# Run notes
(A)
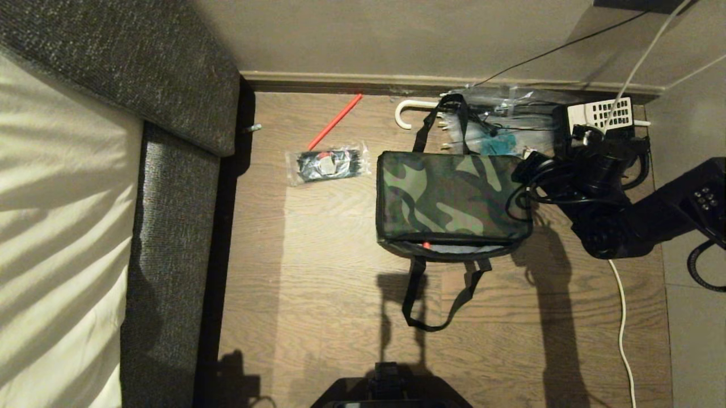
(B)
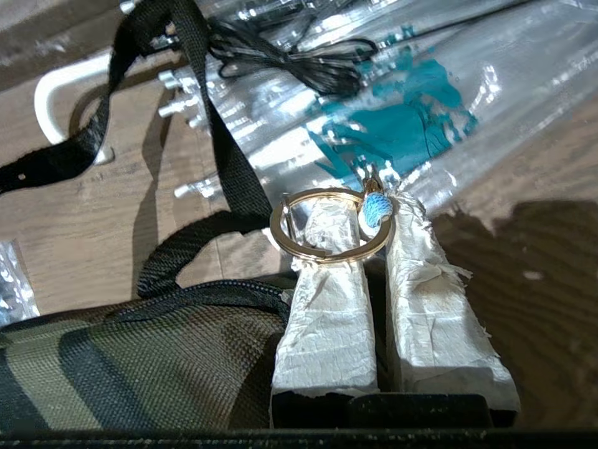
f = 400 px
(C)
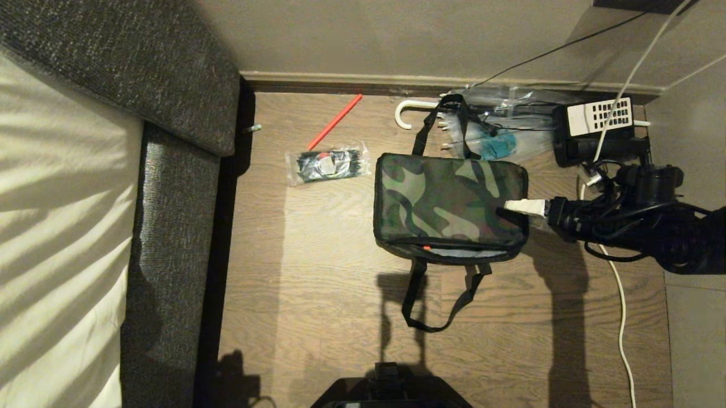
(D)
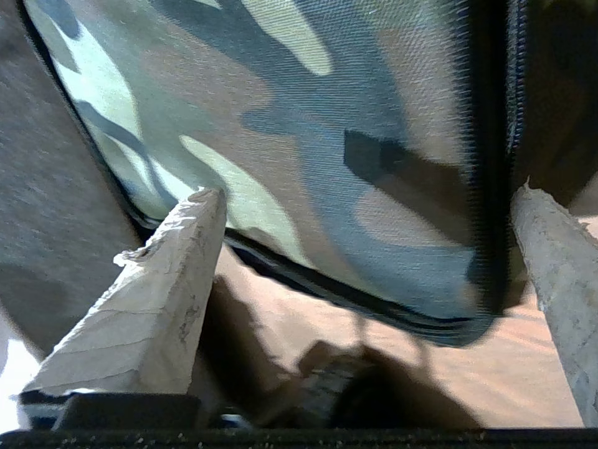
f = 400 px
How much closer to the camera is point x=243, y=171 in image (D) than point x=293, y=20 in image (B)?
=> 53 mm.
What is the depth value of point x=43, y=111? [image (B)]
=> Approx. 363 mm.
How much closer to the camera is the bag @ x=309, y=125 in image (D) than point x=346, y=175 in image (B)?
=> 113 mm.
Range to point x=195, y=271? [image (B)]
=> Approx. 327 mm.
